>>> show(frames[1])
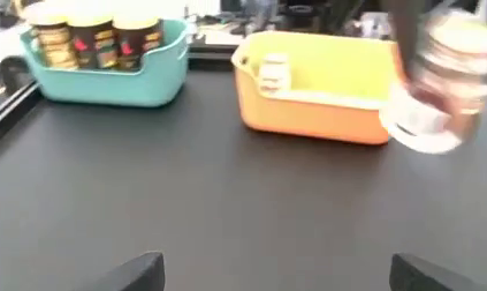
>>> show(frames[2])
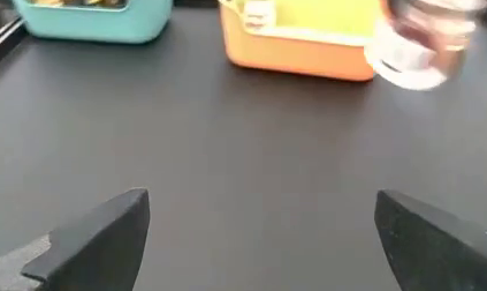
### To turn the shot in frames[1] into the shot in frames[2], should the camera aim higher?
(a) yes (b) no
b

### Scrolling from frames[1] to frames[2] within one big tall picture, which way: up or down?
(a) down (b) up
a

